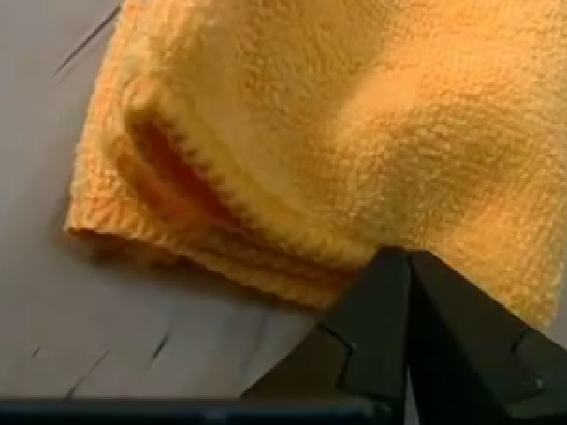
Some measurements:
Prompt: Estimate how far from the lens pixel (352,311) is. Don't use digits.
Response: Eight centimetres

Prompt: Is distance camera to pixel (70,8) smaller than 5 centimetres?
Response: No

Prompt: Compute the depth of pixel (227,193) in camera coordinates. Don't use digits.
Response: Nine centimetres

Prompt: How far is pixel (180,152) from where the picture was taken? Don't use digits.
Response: Nine centimetres

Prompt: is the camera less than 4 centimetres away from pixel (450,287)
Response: No

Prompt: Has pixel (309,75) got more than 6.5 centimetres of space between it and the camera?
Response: Yes

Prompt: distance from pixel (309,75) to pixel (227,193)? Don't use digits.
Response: Three centimetres

